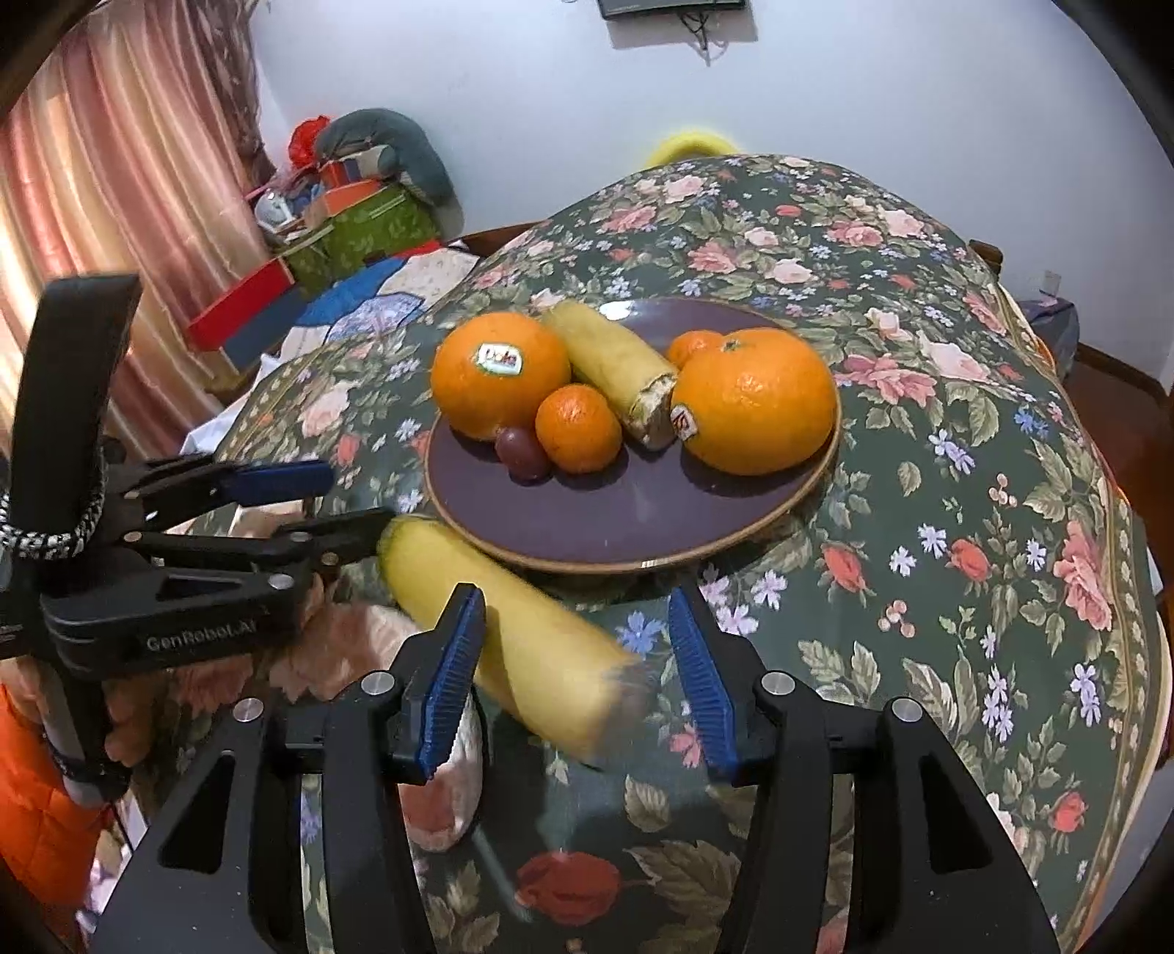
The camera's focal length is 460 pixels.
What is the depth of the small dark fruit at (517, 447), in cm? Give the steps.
Actual size: about 2.6 cm
Edges: (507, 428), (535, 481)
Apparent size = sqrt((535 - 507)^2 + (481 - 428)^2) = 60 px
Depth = focal length * actual size / apparent size = 460 * 2.6 / 60 = 19.9 cm
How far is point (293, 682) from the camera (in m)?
0.15
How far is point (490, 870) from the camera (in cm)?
9.6
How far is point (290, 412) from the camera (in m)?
0.28
